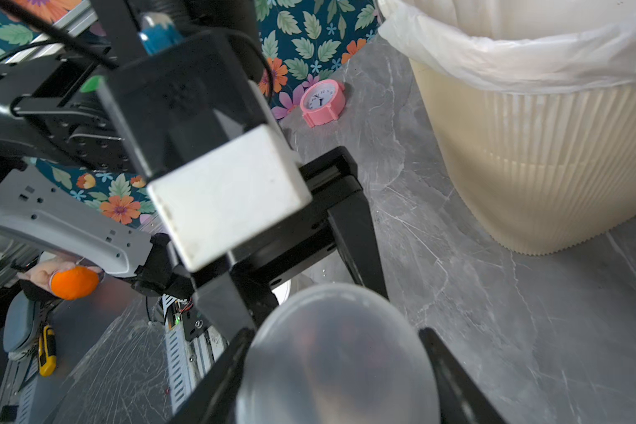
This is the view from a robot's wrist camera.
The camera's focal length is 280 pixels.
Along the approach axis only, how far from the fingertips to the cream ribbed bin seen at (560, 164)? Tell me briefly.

Estimated 0.123 meters.

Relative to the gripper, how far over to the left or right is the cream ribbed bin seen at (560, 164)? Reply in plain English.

Roughly 0.163 meters right for the cream ribbed bin seen at (560, 164).

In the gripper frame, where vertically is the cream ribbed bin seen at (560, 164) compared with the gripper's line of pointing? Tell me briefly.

It's 0.011 meters up.

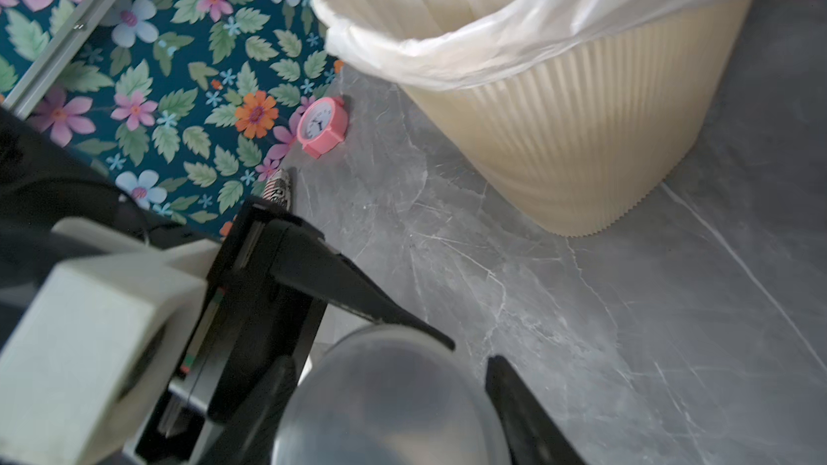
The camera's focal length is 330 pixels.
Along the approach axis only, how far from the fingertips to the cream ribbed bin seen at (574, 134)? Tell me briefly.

Estimated 0.131 meters.

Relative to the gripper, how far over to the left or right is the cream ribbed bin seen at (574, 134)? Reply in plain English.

Roughly 0.115 meters right for the cream ribbed bin seen at (574, 134).

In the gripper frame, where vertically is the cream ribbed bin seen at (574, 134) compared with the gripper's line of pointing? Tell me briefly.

It's 0.024 meters up.

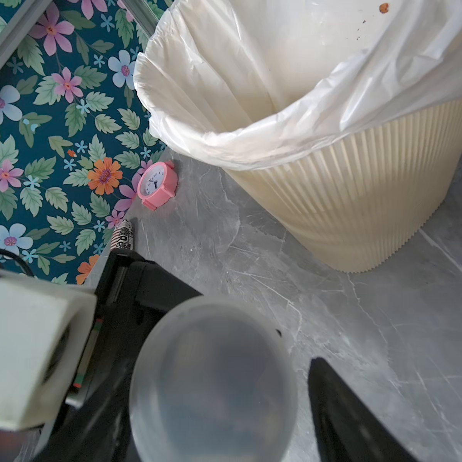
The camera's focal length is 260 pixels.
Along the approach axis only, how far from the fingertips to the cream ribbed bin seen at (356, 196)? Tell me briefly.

Estimated 0.119 meters.

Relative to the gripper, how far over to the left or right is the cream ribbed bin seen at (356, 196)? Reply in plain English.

Roughly 0.102 meters right for the cream ribbed bin seen at (356, 196).

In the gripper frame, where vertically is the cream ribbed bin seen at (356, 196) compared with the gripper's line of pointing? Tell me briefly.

It's 0.020 meters up.

